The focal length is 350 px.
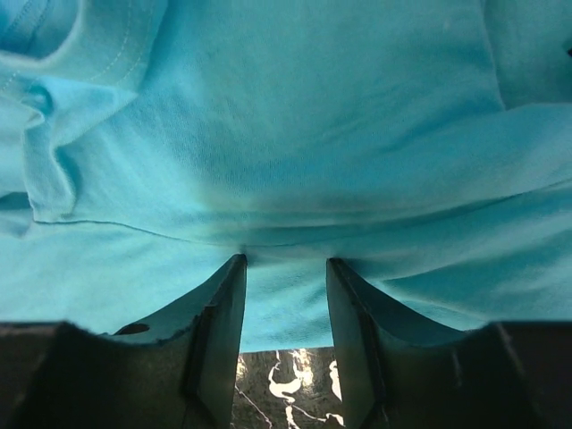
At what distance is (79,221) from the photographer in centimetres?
15.3

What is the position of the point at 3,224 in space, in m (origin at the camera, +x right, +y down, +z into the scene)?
(-0.136, 0.003, 0.164)

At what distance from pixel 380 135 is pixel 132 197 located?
0.100 m

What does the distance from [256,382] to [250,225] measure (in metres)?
0.118

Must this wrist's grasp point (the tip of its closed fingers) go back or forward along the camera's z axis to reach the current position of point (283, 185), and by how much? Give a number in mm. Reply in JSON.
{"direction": "back", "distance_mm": 24}

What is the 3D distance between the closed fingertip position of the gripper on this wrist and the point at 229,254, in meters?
0.025

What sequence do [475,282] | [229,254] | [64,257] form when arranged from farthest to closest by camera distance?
1. [64,257]
2. [229,254]
3. [475,282]

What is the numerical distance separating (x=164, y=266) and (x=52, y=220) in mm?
52

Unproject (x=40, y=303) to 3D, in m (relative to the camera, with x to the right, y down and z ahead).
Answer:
(-0.143, 0.049, 0.199)

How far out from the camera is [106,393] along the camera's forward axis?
4.5 centimetres

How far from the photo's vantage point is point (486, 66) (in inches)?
3.88

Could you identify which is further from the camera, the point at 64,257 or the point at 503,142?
the point at 64,257

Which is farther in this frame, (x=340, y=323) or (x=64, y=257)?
(x=64, y=257)

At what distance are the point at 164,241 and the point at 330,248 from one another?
7.4 centimetres

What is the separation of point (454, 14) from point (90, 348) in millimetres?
111

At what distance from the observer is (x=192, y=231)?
0.482 feet

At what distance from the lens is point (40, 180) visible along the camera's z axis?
0.141 metres

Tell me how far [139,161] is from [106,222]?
0.037 metres

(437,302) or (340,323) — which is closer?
(340,323)

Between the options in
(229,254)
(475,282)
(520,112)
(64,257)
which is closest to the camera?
(520,112)

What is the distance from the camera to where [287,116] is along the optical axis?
116mm

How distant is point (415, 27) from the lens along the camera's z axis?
0.096 meters

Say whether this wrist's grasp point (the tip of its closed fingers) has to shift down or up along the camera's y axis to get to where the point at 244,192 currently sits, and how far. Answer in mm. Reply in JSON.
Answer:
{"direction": "up", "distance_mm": 29}

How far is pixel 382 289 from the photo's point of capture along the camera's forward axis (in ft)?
0.465

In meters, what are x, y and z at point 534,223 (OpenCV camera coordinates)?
(0.081, 0.002, 0.115)

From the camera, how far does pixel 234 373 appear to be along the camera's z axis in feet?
0.399

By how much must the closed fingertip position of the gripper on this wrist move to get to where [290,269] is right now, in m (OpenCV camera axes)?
(0.002, 0.003, 0.002)
